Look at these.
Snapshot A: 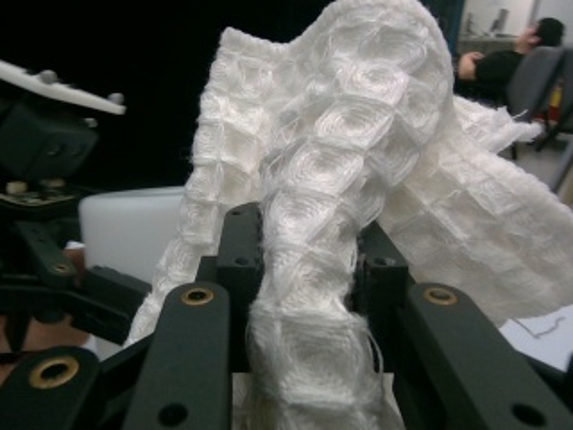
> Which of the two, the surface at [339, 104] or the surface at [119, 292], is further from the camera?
surface at [119, 292]
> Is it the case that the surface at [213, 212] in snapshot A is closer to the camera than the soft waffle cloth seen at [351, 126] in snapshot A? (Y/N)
N
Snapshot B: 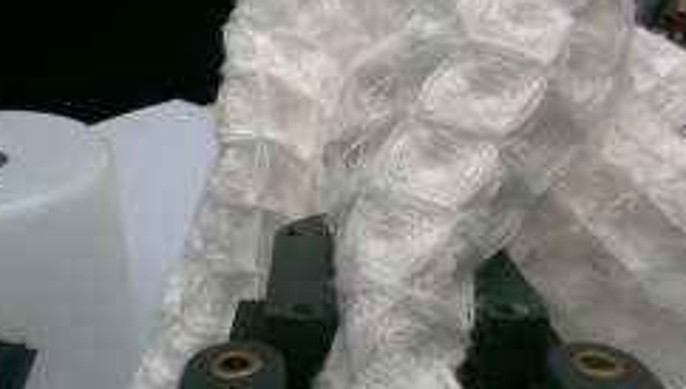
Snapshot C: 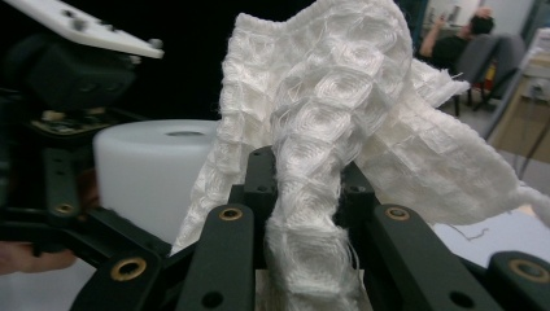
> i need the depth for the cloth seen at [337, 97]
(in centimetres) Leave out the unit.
8.4
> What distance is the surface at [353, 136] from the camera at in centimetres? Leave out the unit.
8.6
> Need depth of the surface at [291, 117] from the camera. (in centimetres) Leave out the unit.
9.0
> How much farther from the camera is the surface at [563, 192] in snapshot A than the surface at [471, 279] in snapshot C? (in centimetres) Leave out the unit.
141.6
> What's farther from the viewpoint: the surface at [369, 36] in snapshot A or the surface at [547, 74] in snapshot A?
surface at [547, 74] in snapshot A
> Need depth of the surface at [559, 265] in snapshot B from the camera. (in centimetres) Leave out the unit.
10.4
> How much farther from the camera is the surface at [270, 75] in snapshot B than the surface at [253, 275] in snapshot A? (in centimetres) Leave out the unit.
5.9
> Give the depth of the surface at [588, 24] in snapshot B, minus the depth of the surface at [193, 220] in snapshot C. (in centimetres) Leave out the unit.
-2.1
